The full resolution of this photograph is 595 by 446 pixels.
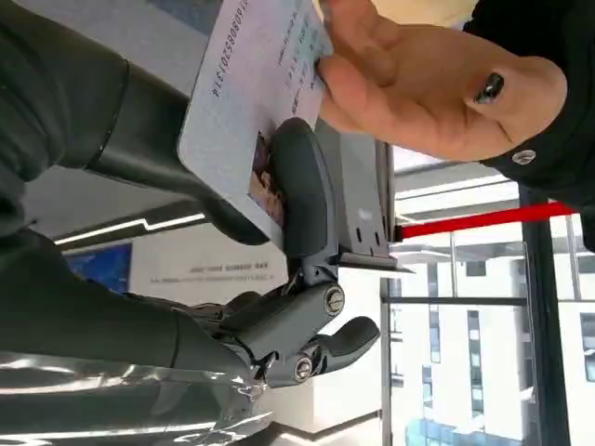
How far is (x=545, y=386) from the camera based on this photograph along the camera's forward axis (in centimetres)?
281.0

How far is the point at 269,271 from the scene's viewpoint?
3634 mm

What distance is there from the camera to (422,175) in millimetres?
3642

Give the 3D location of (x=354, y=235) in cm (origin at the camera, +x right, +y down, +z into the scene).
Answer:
(18.0, 4.0, 126.1)

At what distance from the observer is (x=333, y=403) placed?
10.578 feet

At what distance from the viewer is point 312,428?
3043mm

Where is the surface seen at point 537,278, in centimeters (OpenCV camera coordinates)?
(181.7, 41.9, 298.0)

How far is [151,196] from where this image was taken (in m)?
4.738

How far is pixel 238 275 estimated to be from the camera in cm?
392.2

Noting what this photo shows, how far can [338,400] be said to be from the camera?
3277 mm

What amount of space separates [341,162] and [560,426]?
2726mm
